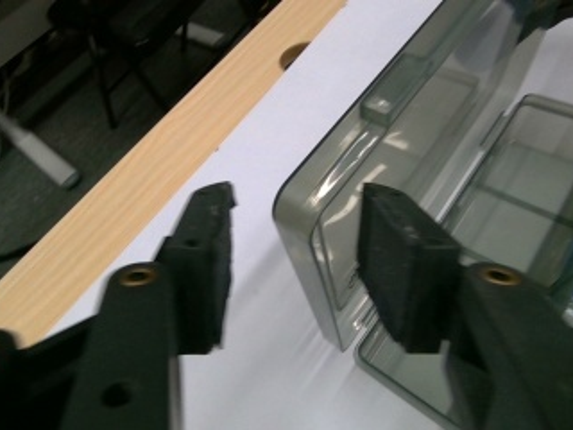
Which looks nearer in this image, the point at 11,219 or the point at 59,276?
the point at 59,276

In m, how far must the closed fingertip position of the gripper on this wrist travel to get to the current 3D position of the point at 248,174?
0.202

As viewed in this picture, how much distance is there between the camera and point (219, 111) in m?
0.384

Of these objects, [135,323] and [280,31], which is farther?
[280,31]

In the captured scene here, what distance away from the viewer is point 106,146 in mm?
1312

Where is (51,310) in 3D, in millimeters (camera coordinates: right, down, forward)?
(-190, 77, 303)

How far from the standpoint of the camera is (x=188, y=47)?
1.535 meters

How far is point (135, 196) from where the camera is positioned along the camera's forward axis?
348 mm

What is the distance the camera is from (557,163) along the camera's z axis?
0.263 m

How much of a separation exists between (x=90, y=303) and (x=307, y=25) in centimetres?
35.4

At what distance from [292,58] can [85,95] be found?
1.369m

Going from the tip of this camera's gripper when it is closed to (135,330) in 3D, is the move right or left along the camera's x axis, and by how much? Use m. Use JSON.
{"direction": "left", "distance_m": 0.029}

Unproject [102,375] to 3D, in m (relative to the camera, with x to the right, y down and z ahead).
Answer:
(-0.025, 0.021, 0.050)

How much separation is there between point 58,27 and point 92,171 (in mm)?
443

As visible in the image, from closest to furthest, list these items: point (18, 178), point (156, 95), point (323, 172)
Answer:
point (323, 172) → point (156, 95) → point (18, 178)

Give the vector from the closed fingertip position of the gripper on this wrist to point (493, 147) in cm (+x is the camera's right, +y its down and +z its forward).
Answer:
(11.9, -4.7, 12.6)

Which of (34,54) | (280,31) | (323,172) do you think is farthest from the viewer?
(34,54)

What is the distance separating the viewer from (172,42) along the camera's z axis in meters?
1.569

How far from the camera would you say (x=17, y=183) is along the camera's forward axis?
1292mm

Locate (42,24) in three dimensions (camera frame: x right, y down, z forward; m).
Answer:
(-0.825, -0.645, 1.259)

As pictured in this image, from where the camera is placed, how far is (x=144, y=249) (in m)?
0.290

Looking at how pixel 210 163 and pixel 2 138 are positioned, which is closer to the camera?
pixel 210 163

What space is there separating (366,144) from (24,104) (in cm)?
183.0

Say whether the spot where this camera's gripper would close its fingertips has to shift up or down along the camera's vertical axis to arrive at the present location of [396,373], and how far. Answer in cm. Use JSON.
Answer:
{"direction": "down", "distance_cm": 8.1}

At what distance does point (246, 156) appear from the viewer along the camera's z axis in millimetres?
318

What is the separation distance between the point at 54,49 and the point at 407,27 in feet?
6.117

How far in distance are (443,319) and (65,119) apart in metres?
1.647
